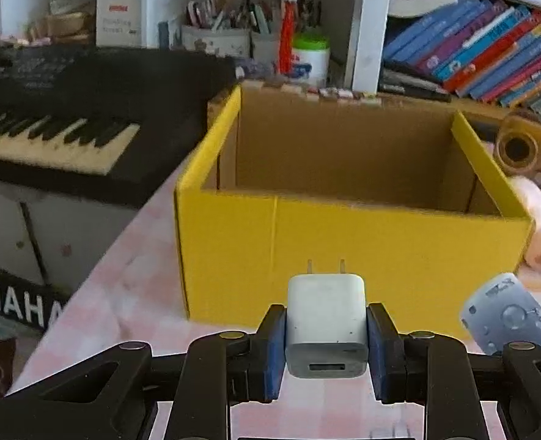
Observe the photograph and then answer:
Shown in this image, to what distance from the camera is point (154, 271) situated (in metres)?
0.397

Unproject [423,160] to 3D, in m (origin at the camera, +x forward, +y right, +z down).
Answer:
(0.475, 0.166, -0.064)

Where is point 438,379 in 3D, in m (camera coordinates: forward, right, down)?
(0.079, 0.031, 0.031)

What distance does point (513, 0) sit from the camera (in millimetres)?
640

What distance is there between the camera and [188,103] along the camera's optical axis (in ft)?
2.100

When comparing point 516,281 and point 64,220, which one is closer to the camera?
point 516,281

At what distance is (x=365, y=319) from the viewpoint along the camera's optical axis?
0.446ft

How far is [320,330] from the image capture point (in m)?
0.134

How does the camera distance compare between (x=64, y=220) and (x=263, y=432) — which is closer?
(x=263, y=432)

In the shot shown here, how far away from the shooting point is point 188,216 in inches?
11.71

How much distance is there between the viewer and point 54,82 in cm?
68.9

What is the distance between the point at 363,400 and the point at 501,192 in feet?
0.621

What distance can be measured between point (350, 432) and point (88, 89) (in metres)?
0.629

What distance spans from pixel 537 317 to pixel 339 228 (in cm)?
14.4

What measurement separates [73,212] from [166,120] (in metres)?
0.585

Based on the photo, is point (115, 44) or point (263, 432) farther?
point (115, 44)

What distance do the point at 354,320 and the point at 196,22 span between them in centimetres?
85.4

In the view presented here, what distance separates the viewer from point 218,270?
31.9 centimetres

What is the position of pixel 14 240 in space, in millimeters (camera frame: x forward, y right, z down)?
(1145, -726, 61)

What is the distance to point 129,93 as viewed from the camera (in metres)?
0.661

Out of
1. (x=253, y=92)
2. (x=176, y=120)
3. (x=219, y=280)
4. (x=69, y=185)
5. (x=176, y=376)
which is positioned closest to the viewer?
(x=176, y=376)

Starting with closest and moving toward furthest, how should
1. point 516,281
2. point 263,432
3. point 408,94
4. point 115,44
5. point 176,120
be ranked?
point 516,281
point 263,432
point 176,120
point 408,94
point 115,44

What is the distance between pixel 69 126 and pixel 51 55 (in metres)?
0.270
